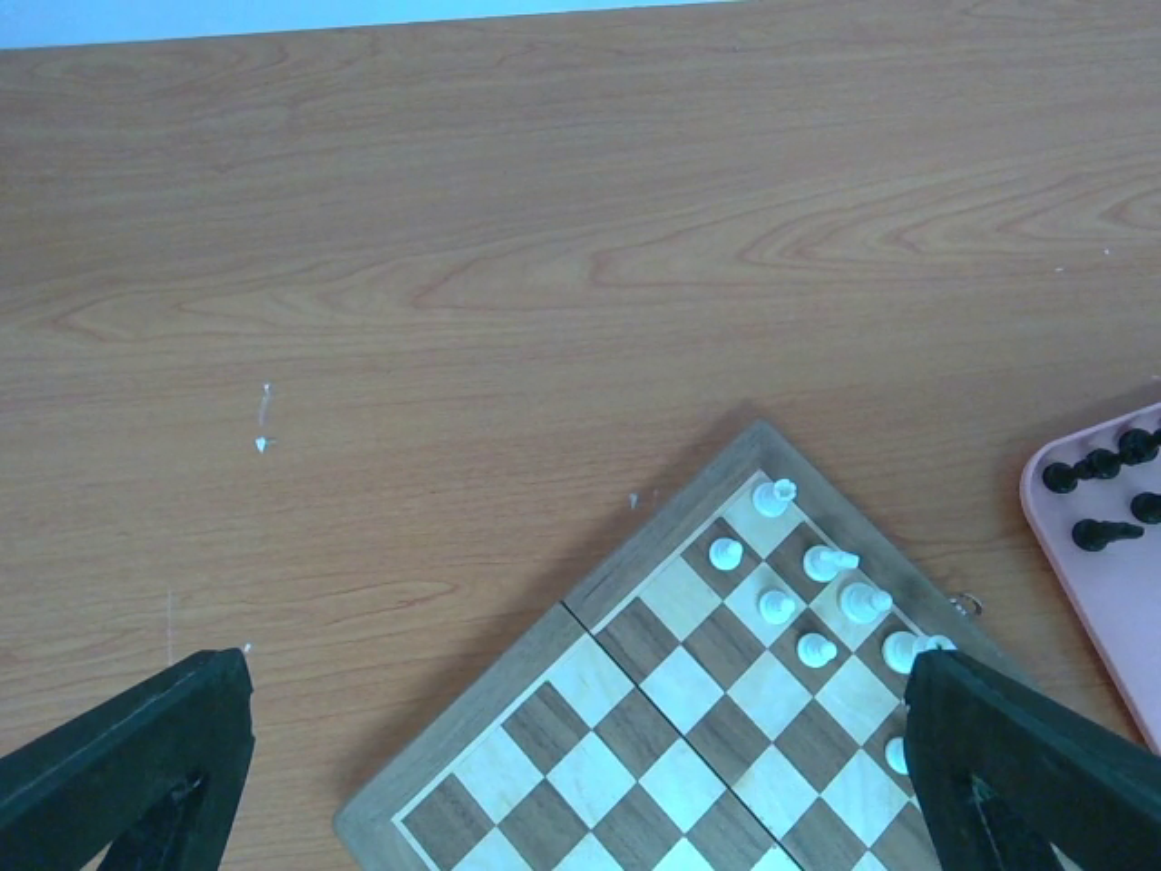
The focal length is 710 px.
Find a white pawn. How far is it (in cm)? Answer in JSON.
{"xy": [824, 561], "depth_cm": 34.5}
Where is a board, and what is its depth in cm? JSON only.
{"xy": [655, 730], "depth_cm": 33.0}
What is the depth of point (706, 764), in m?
0.327
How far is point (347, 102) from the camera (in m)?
0.452
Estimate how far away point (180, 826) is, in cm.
8.1
